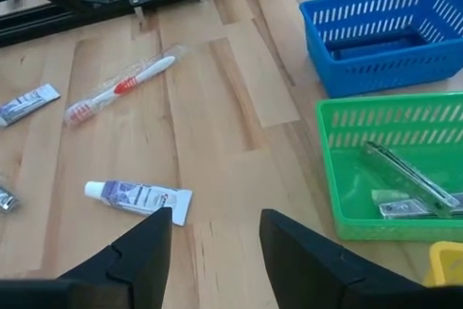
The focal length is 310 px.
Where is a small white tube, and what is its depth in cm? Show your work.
Pixel: (140, 198)
Opposite edges: (87, 183), (187, 208)
Size in pixels = √((187 − 87)² + (208 − 183)²) = 103 px
Physical size ≈ 10.0 cm
Distance = focal length × physical size ÷ size in pixels = 310 × 10.0 ÷ 103 = 30.1 cm
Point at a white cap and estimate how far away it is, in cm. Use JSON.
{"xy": [94, 188], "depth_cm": 29.4}
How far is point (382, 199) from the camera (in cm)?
25.2
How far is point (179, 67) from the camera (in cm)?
40.7
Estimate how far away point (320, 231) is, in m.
0.252
